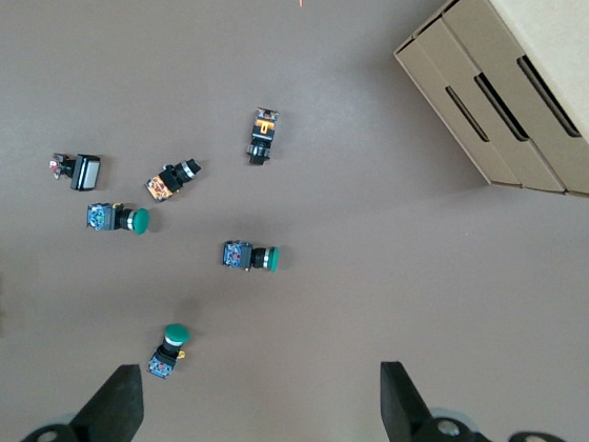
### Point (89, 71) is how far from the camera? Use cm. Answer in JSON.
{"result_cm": 56.4}

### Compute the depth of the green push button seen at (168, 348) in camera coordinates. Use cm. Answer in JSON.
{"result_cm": 61.0}

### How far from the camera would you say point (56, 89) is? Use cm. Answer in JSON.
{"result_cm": 56.7}

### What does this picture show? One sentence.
Several small black electrical parts, some with green round caps, are scattered on a plain grey surface below a robot gripper, with a beige drawer unit at the upper right.

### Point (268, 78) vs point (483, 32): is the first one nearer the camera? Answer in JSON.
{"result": false}

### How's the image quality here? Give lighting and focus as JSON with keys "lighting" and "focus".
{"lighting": "soft and fairly even, with faint shadows", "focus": "mostly sharp"}

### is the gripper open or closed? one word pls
Open

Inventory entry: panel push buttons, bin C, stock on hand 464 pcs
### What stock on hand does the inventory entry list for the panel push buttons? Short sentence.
The entry lists 464 pcs on hand.

